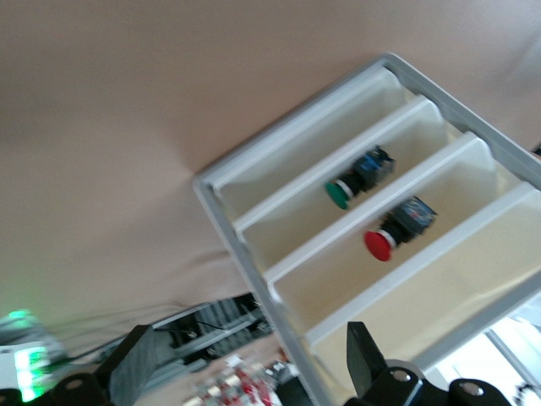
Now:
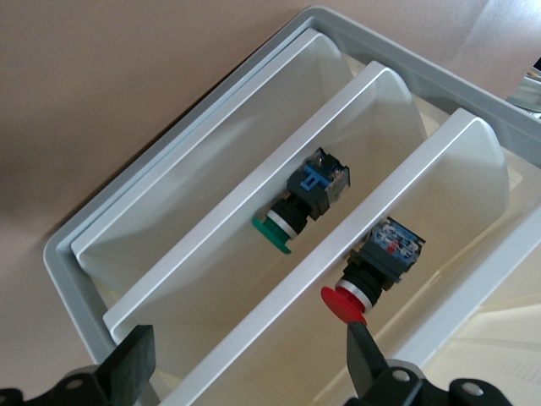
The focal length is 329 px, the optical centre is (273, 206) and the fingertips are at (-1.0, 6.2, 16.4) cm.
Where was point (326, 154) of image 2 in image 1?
[380, 149]
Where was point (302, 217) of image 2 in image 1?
[358, 187]
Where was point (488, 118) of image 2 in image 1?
[486, 140]
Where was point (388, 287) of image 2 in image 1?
[407, 240]
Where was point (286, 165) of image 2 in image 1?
[353, 152]
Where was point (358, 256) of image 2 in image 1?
[392, 217]
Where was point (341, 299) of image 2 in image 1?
[377, 238]
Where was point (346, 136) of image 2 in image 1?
[395, 140]
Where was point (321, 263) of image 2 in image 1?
[367, 211]
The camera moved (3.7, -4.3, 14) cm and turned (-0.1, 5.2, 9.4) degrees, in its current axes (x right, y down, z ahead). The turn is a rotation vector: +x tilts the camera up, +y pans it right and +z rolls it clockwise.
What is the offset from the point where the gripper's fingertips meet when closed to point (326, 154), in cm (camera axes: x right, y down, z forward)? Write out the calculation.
In image 1: (380, 149)
Lens distortion: small
Corrected for the turn = (380, 149) rotated by (0.1, -5.2, -9.4) degrees = (338, 136)
Shift in y = 136 - 154 = -18 px
Pixels from centre = 136 - 206 = -70 px
Depth = (focal length * move down - pixels from centre * move ahead) / shift = (329 * (-4.3) - (-70) * 14) / (-18) = (-1414.7 - (-980)) / (-18) = -434.7 / (-18) = 24.1 cm
Right of the camera = (x - centre x) * depth / focal length = (326 - 273) * 24.1 / 329 = 3.9 cm
Down from the camera = (y - centre y) * depth / focal length = (154 - 206) * 24.1 / 329 = -3.8 cm
From the fingertips = (right, down, depth) - fingertips = (3.9, -3.8, 24.1) - (-1.0, 6.2, 16.4) = (4.9, -10.0, 7.7) cm
Would the fingertips close on that exact spot? no
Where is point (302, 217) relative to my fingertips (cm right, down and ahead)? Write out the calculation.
In image 1: (358, 187)
Lens distortion: small
Corrected for the turn = (358, 187) rotated by (0.1, -5.2, -9.4) degrees = (323, 176)
Shift in y = 176 - 217 = -41 px
Pixels from centre = 176 - 206 = -30 px
Depth = (focal length * move down - pixels from centre * move ahead) / shift = (329 * (-4.3) - (-30) * 14) / (-41) = (-1414.7 - (-420)) / (-41) = -994.7 / (-41) = 24.3 cm
Right of the camera = (x - centre x) * depth / focal length = (302 - 273) * 24.3 / 329 = 2.1 cm
Down from the camera = (y - centre y) * depth / focal length = (217 - 206) * 24.3 / 329 = 0.8 cm
From the fingertips = (right, down, depth) - fingertips = (2.1, 0.8, 24.3) - (-1.0, 6.2, 16.4) = (3.1, -5.4, 7.9) cm
Would the fingertips close on that exact spot? no
